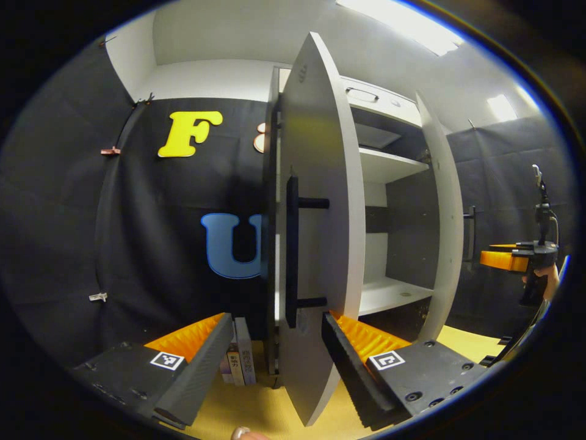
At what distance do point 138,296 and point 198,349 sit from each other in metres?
0.838

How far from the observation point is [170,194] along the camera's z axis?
27.10 inches

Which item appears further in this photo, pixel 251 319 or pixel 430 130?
pixel 251 319

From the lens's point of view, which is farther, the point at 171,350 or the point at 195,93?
the point at 195,93

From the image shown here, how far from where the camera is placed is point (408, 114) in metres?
0.491

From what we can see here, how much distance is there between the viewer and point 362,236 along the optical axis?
0.125 meters

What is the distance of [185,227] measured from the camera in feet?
2.338

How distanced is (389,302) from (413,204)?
1.306 ft

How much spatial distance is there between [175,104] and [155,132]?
215 mm

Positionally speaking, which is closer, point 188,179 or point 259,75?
point 188,179

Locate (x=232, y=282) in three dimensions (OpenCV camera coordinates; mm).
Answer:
(-257, 306, 778)

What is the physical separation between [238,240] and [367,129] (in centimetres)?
70.9

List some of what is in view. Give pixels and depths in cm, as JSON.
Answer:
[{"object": "cabinet", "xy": [376, 104], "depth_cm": 46.7}]

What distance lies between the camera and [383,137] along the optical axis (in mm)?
643

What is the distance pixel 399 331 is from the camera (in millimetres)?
559

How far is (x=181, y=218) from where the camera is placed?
0.707 m

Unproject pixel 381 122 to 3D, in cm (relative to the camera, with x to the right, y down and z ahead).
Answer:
(29.7, -36.3, 52.4)

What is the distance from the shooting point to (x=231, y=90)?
0.789m
